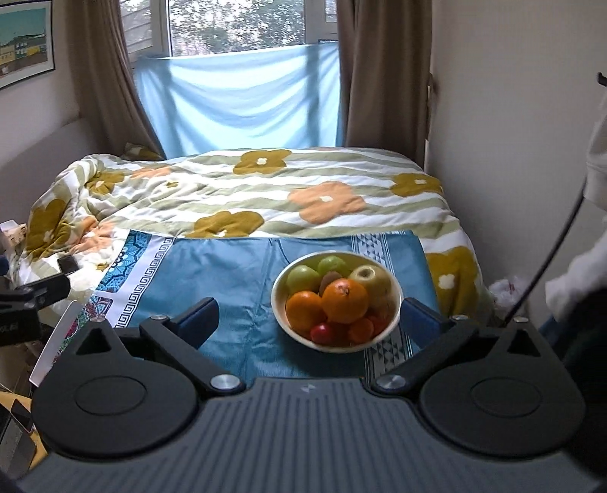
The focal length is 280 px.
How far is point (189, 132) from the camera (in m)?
1.697
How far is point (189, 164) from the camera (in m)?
1.382
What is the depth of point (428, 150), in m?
1.507
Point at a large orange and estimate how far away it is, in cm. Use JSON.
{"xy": [344, 297], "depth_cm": 35.6}
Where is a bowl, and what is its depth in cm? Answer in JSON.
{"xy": [317, 257], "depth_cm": 50.1}
